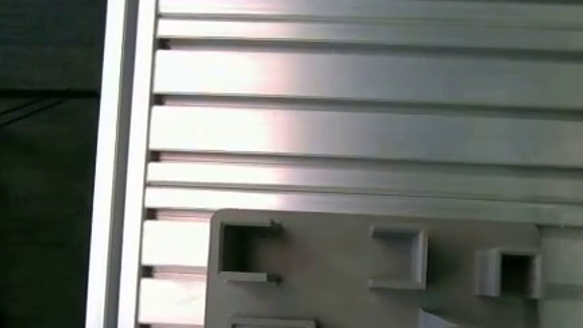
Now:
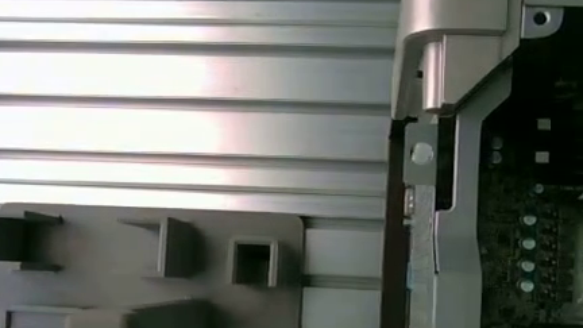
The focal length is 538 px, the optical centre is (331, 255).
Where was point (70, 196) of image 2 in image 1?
[287, 203]
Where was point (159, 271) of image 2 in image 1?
[420, 283]
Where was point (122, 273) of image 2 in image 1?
[349, 284]
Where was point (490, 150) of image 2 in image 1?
out of view
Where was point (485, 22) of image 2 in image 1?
out of view
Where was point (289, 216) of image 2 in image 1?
[525, 226]
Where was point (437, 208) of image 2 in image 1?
out of view
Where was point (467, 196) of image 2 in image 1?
out of view
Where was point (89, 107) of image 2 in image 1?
[306, 110]
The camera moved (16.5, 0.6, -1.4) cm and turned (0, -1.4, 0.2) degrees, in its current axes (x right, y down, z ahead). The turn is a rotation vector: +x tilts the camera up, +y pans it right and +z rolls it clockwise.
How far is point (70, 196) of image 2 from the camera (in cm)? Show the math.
Match in image 1: (287, 203)
Lens distortion: small
With the camera's turn undone = (287, 203) rotated by (0, 1.4, -0.2) degrees = (300, 203)
Shift in x = 300 - 70 = 230 px
Pixels from centre = 300 - 331 = -31 px
Depth = (focal length * move right - pixels from centre * move ahead) / shift = (538 * 16.5 - (-31) * (-1.4)) / 230 = (8877 - 43.4) / 230 = 8833.6 / 230 = 38.4 cm
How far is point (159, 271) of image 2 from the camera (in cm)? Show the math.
Match in image 1: (420, 283)
Lens distortion: small
With the camera's turn undone = (420, 283) rotated by (0, 1.4, -0.2) degrees = (434, 283)
Shift in x = 434 - 159 = 275 px
Pixels from centre = 434 - 331 = 103 px
Depth = (focal length * move right - pixels from centre * move ahead) / shift = (538 * 16.5 - 103 * (-1.4)) / 275 = (8877 - (-144.2)) / 275 = 9021.2 / 275 = 32.8 cm
